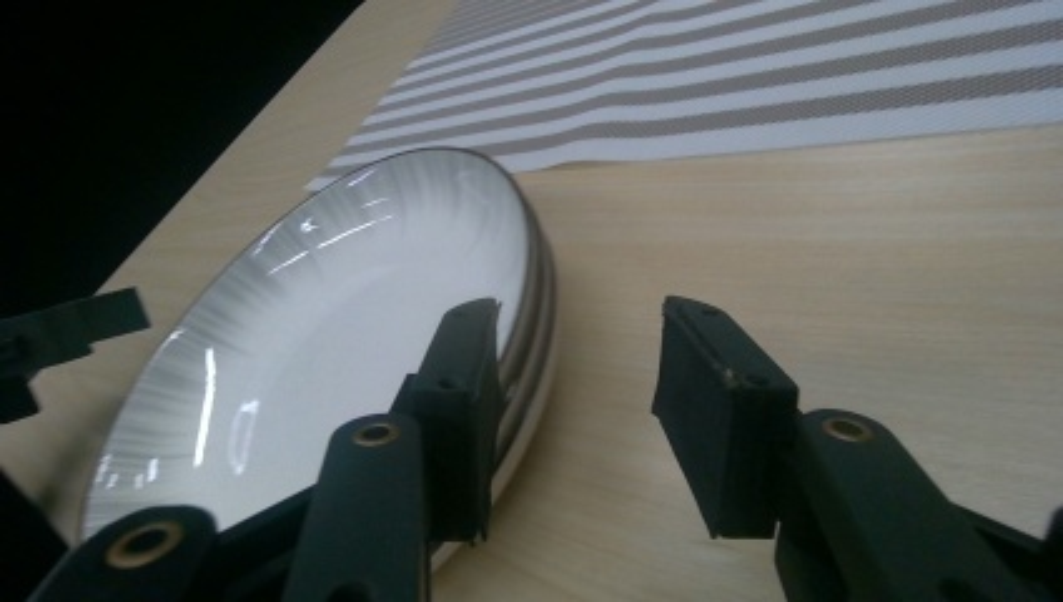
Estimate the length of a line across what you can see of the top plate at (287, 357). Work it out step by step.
True size: about 18.3 cm
Edge pixels: (88, 492), (521, 197)
Size in pixels = sqrt((521 - 88)^2 + (492 - 197)^2) = 524 px
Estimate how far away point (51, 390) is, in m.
0.398
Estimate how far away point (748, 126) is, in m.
0.212
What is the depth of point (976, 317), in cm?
13.5
